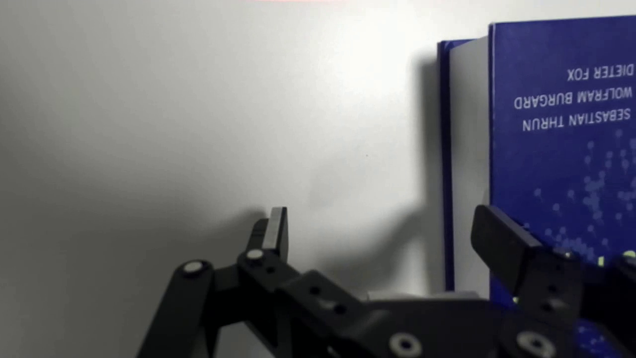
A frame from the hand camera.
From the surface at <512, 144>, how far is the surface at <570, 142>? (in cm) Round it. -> Around 3 cm, point to point.
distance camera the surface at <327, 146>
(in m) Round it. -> About 0.17 m from the camera.
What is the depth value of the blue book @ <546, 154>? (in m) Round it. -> 0.15 m, roughly.
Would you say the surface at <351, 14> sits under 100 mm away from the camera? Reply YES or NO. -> NO.
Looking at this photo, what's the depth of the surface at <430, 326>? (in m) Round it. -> That's 0.08 m.
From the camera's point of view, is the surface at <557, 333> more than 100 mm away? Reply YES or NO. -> NO.
